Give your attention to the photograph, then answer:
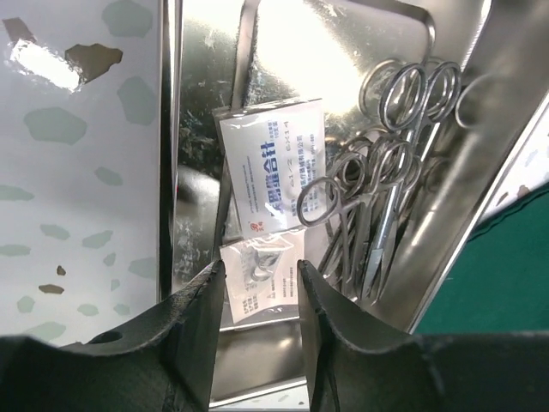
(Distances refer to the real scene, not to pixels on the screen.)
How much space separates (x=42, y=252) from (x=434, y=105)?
20.6 centimetres

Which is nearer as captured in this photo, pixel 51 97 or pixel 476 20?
pixel 51 97

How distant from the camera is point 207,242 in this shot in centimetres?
17.7

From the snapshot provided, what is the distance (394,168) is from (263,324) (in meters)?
0.134

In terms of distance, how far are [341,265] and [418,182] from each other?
71 millimetres

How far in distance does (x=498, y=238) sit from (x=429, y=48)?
0.620ft

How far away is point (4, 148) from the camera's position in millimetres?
122

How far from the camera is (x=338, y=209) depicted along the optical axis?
186mm

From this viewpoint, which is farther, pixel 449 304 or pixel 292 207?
pixel 449 304

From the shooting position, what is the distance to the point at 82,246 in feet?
0.506

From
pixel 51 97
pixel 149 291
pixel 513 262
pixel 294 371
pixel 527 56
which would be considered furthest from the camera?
pixel 513 262

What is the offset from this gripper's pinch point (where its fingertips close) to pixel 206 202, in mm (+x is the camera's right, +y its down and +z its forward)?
(-28, -28, 15)

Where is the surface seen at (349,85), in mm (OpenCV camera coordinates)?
(32, -57, 155)

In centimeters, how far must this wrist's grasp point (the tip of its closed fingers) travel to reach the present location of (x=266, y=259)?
4.9

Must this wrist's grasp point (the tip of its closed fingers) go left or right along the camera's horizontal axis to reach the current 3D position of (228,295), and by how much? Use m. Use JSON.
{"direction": "left", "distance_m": 0.023}

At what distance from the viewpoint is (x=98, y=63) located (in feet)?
0.387

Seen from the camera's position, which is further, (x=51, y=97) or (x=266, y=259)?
(x=266, y=259)

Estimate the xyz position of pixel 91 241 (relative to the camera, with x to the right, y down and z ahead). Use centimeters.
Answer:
(-8.8, 1.5, 15.4)

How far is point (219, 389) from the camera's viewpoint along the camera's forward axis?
189mm

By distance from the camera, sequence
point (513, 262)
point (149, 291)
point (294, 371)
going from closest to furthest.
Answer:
point (149, 291)
point (294, 371)
point (513, 262)

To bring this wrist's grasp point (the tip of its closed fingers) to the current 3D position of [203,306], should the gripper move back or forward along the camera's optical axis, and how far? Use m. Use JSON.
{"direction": "back", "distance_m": 0.049}

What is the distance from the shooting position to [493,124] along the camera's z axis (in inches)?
6.32

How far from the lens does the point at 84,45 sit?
11.4cm

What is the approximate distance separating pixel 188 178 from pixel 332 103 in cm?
7.6

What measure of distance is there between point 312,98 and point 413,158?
0.078 m

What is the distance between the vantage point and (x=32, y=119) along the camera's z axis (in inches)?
4.73

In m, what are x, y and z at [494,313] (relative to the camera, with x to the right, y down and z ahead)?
(0.233, 0.114, 0.360)
